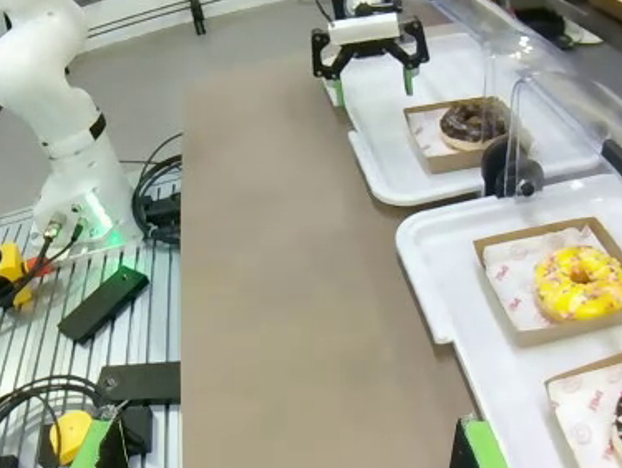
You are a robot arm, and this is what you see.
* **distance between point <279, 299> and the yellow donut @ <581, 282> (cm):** 30.7
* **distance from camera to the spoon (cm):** Spoon not found
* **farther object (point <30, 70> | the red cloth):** Red cloth not found
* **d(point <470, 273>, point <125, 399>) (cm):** 45.0
